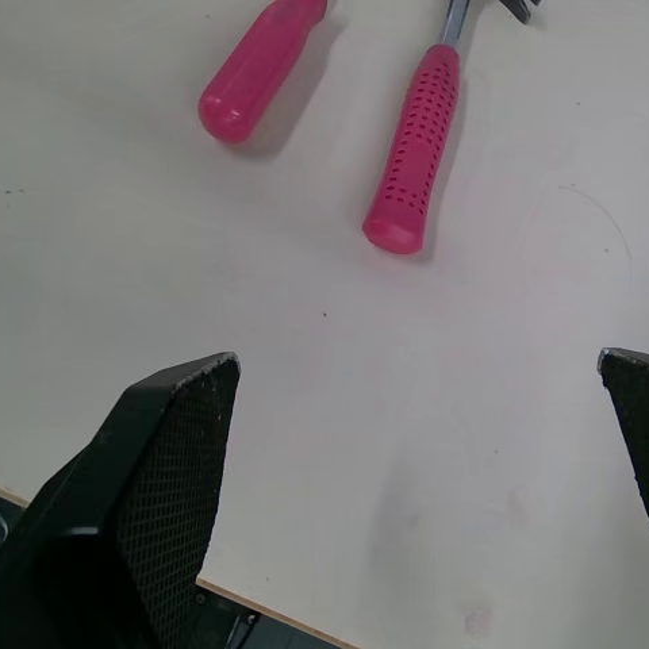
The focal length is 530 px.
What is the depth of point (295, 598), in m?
0.161
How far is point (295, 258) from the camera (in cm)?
19.5
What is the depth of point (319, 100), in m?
0.219
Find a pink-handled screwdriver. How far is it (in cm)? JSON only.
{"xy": [234, 100], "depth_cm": 19.2}
